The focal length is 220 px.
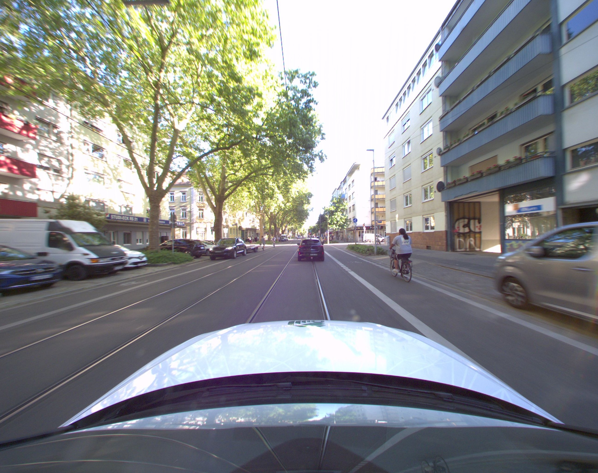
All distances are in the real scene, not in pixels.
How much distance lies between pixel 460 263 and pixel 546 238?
7.48 m

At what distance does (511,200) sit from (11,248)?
22.5 m

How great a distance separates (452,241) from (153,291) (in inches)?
745

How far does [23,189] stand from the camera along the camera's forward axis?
16.7 m

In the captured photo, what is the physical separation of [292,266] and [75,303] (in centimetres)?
795

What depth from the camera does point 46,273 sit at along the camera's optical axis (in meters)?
7.45

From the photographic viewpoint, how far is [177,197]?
46.3 meters

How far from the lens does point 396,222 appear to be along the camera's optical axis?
1085 inches

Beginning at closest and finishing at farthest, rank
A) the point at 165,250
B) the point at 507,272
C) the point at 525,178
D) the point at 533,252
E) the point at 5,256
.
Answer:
the point at 533,252 → the point at 507,272 → the point at 5,256 → the point at 525,178 → the point at 165,250

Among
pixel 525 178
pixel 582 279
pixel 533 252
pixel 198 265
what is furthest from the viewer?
pixel 198 265

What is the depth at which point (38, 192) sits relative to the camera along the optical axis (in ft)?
58.2

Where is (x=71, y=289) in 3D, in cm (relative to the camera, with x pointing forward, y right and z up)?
(770, -798, -184)

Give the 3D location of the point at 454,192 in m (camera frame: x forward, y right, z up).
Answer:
(15.74, 10.63, 2.98)

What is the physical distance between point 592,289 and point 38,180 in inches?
1168

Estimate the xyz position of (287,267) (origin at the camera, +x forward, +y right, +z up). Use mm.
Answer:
(11439, -784, -1618)

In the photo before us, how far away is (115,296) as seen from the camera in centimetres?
627

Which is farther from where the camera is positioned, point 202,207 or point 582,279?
point 202,207

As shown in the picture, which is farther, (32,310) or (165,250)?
(165,250)

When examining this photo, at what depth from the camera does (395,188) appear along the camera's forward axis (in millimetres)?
27350

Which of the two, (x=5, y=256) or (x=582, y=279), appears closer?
(x=582, y=279)

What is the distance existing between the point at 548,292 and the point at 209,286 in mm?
8123

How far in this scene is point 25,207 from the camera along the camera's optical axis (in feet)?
51.8

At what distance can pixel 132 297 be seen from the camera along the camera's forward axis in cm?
608
